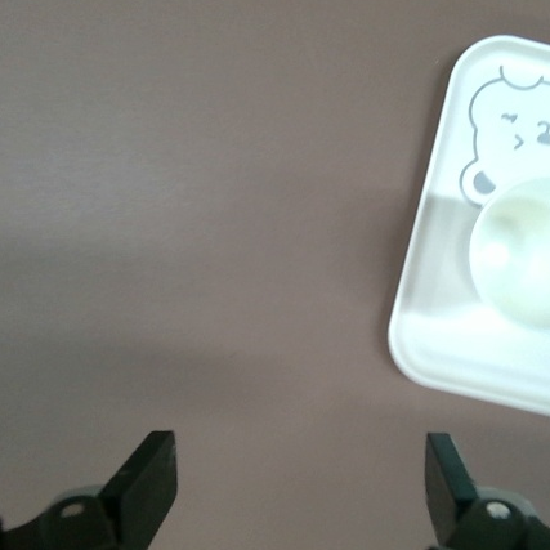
[INFO] hand lateral shift for the white cup: 14.8 centimeters to the right.
[INFO] fingers-to-cream bear tray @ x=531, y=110 vertical offset, tool frame: 15.4 centimeters up.
[INFO] the cream bear tray left or right of hand: Right.
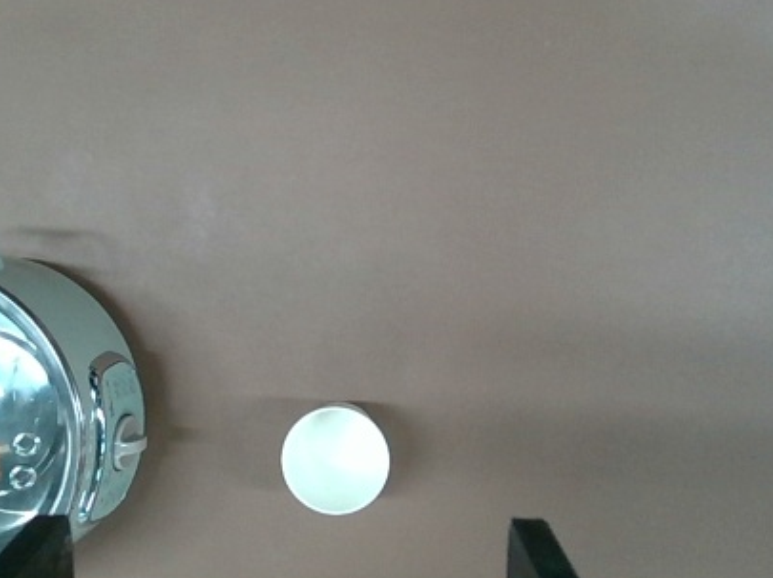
[INFO] hand lateral shift for the white cup: 1.0 centimeters to the right.
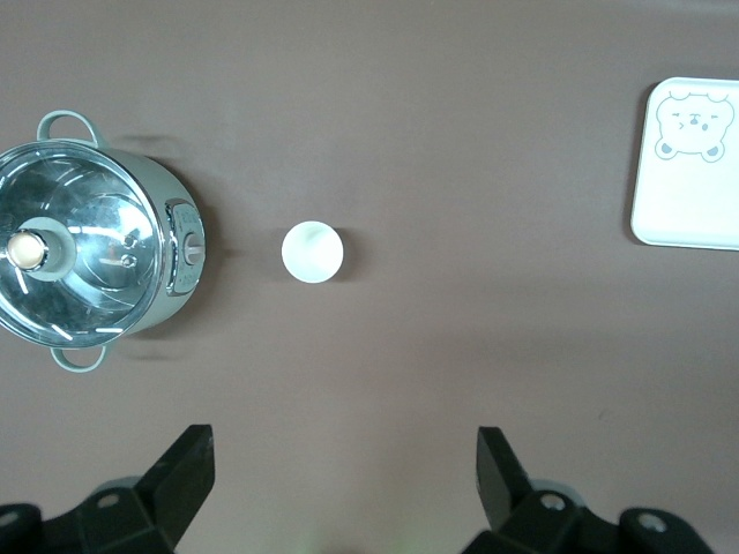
[INFO] hand lateral shift for the white cup: 6.7 centimeters to the left.
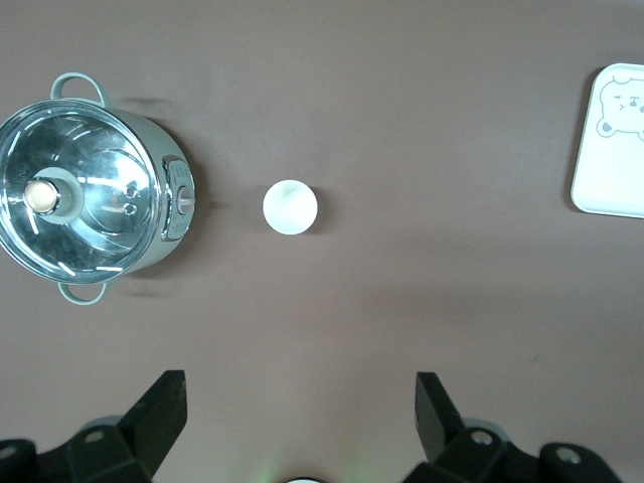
[INFO] hand lateral shift for the white cup @ x=289, y=200: 4.1 centimeters to the left.
